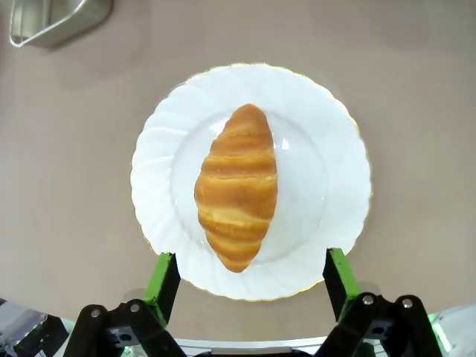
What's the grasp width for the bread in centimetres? Approximately 6.5cm.
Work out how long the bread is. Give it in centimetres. I'd put the bread at 12.3cm.
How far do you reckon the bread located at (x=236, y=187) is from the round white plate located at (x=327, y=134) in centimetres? ~9.0cm
